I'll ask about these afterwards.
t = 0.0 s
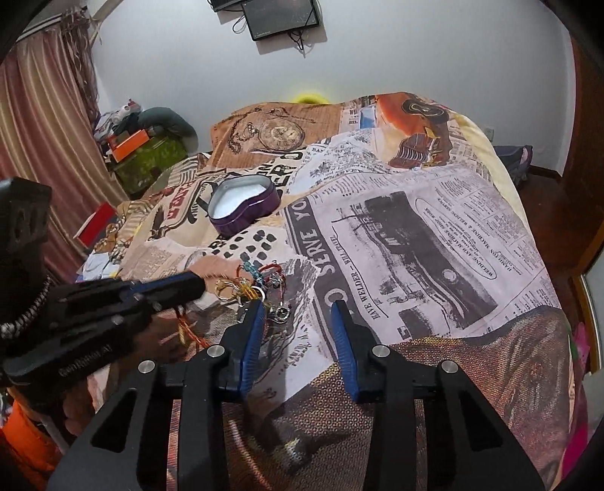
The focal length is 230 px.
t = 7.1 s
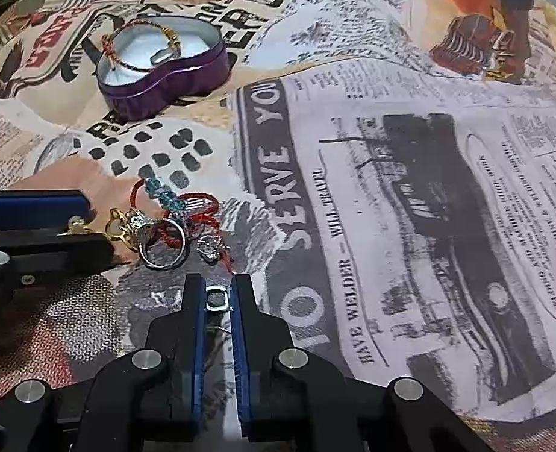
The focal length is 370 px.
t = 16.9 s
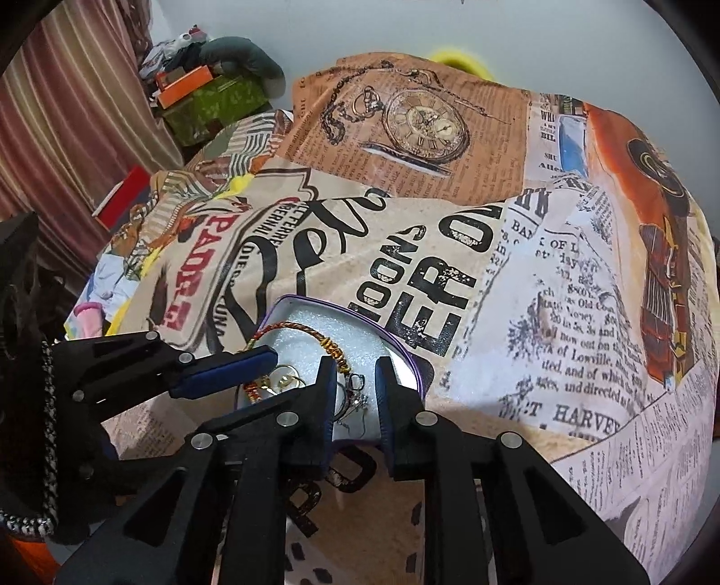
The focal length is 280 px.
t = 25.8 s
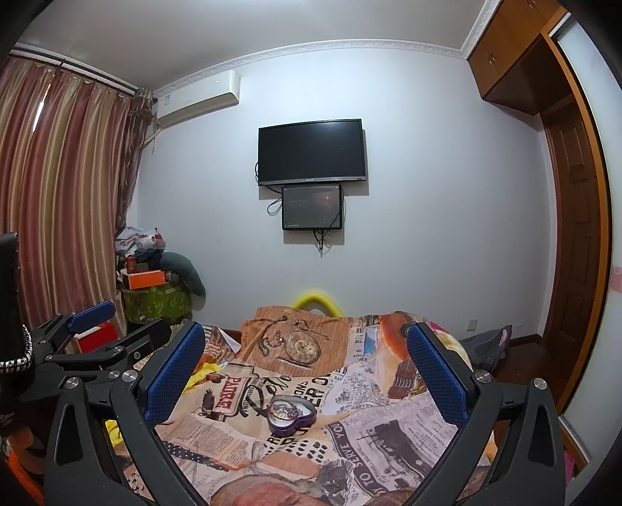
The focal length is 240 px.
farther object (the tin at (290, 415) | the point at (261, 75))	The point at (261, 75).
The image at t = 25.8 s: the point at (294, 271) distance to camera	168 centimetres.
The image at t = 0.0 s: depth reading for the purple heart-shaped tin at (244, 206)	30 centimetres.
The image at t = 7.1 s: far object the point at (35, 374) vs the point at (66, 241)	The point at (66, 241).
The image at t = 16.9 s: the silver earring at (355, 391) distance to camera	14 centimetres.
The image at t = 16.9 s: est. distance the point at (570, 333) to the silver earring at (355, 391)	14 centimetres.
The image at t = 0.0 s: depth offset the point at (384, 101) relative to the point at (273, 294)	43 centimetres.
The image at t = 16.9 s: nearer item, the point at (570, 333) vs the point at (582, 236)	The point at (570, 333).
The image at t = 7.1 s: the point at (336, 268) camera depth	15 centimetres.
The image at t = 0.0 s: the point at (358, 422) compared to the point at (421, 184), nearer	The point at (358, 422).
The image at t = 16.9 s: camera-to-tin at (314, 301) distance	16 centimetres.
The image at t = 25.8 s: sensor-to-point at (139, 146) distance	174 centimetres.
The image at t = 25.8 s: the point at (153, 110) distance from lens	177 centimetres.
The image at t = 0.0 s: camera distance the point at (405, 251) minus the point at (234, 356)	11 centimetres.
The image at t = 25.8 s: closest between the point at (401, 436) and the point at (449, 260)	The point at (401, 436).
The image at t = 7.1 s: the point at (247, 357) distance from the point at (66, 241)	9 centimetres.
